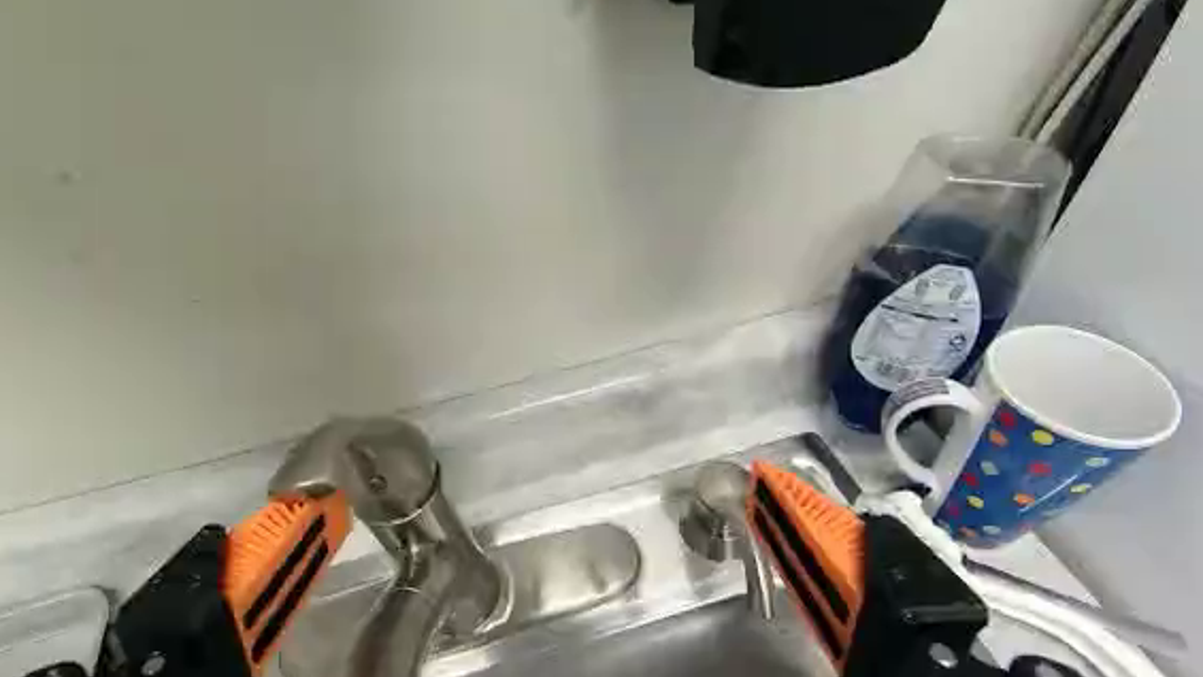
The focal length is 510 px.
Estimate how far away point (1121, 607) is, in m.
0.310
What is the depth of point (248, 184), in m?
0.245
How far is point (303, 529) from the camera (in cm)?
15.0
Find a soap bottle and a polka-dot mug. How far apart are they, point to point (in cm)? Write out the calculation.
Soap bottle: pixel (971, 207), depth ≈ 26.6 cm
Polka-dot mug: pixel (1065, 405), depth ≈ 27.1 cm
Difference across the image ≈ 12.0 cm
Depth difference = 27.1 - 26.6 = 0.5 cm
Total distance = √(difference across the image² + depth difference²) = √(12.0² + 0.5²) = 12.0 cm
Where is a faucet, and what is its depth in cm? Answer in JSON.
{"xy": [380, 463], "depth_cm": 23.5}
